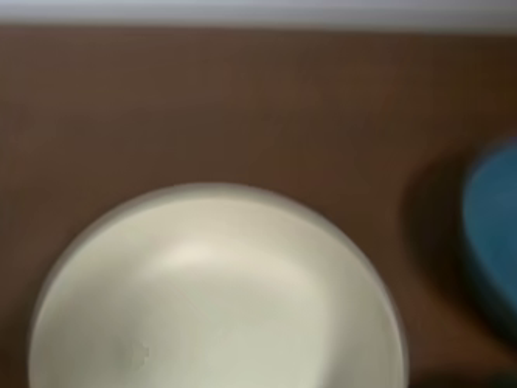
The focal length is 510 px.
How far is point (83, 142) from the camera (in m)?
0.439
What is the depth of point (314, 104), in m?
0.488
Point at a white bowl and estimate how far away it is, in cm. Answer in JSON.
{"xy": [218, 348], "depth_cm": 32.0}
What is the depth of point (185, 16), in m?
0.573
